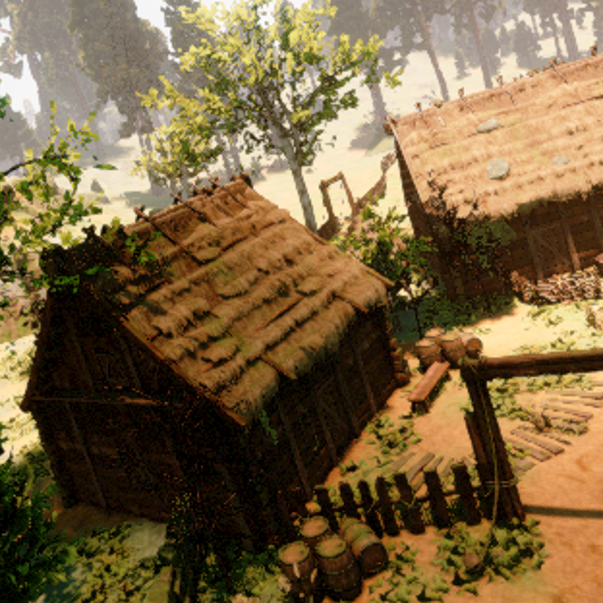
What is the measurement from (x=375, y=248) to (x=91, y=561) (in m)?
15.3

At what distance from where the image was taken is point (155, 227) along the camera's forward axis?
17.7 m

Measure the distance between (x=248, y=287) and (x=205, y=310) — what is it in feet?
6.07

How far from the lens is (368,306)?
1952 centimetres

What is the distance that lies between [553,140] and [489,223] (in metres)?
4.47

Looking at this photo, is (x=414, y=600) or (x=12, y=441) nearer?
(x=414, y=600)

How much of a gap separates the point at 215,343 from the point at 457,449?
6.87 meters

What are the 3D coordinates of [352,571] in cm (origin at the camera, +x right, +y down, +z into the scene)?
(87, 514, 1317)

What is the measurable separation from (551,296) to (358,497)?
1149 cm

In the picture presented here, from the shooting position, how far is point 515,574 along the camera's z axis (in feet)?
42.4

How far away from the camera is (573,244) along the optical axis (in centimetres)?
2632

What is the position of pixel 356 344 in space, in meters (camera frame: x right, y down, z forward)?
(1.52, 1.18, 19.32)

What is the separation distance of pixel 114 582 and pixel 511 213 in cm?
1930

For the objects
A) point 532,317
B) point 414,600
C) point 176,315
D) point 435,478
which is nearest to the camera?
point 414,600

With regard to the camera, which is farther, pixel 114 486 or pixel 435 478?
pixel 114 486

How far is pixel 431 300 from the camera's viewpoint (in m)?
27.9

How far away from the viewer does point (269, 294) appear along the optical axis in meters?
17.5

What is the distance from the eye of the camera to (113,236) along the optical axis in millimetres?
16704

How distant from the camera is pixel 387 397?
20.7m

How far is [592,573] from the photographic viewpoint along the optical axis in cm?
1269

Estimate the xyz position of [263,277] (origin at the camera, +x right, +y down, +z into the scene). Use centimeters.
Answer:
(-120, -79, 1831)

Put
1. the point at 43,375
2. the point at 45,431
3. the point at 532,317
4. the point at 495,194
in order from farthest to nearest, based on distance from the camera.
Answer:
the point at 495,194, the point at 532,317, the point at 45,431, the point at 43,375
